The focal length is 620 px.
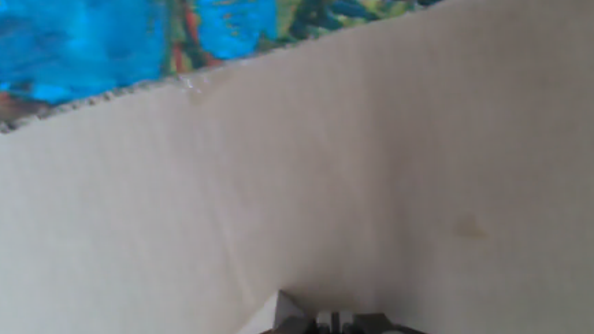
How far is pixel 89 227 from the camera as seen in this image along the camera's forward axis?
0.295 meters

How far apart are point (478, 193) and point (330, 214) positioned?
70 millimetres

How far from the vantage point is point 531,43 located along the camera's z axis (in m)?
0.276

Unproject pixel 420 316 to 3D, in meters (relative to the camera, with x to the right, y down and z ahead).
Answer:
(0.060, 0.072, 0.296)

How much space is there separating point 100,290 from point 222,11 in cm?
14.1

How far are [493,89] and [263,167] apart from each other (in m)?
0.112

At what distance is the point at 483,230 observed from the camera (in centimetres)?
28.8

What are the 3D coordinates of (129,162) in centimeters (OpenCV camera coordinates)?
(-7.6, -0.2, 29.0)

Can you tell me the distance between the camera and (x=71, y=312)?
0.301 meters

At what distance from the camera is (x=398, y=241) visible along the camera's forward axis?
29.0 cm

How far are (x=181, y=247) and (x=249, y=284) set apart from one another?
0.119 feet

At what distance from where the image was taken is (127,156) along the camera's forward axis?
0.290m

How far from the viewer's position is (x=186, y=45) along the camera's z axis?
28.5 centimetres

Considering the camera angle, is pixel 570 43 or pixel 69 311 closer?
pixel 570 43

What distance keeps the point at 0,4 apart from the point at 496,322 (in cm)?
27.1

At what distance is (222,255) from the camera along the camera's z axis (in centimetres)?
29.4

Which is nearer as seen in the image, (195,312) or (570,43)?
(570,43)

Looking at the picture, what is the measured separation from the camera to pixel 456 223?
288 mm

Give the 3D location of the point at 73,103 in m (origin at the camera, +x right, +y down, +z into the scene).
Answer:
(-0.101, -0.029, 0.289)

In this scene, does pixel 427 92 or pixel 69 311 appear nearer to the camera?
pixel 427 92

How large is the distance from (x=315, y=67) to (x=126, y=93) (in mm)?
86
